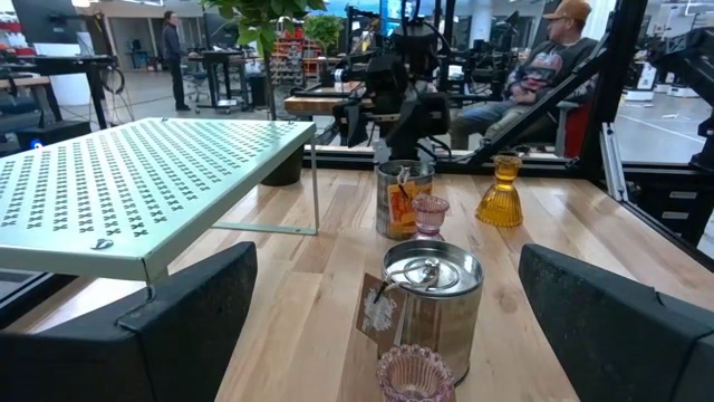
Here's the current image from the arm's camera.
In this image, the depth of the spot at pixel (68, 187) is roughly 0.25 m.
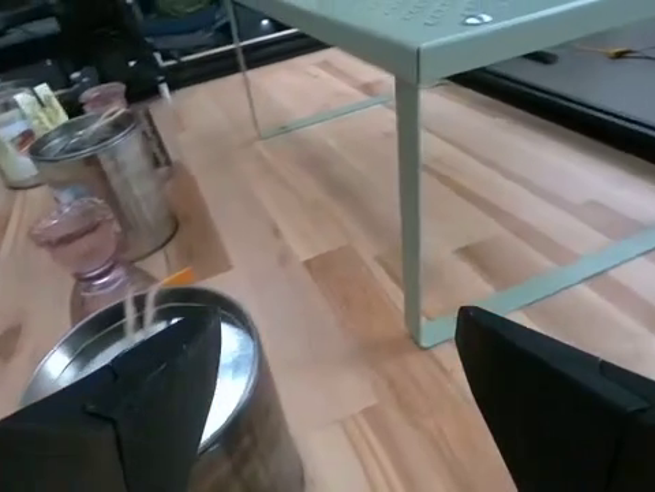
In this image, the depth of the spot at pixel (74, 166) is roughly 0.28 m.
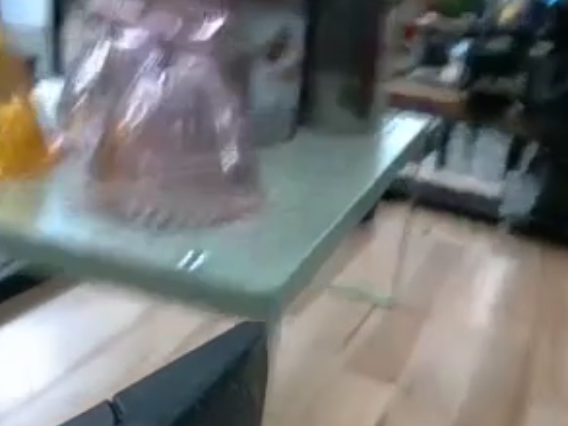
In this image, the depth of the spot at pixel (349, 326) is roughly 0.44 m.
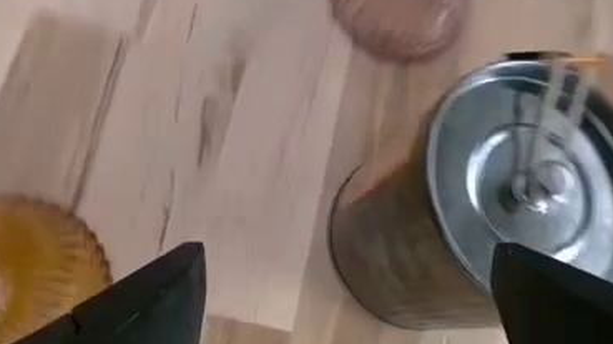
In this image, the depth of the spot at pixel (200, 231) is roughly 0.21 m.
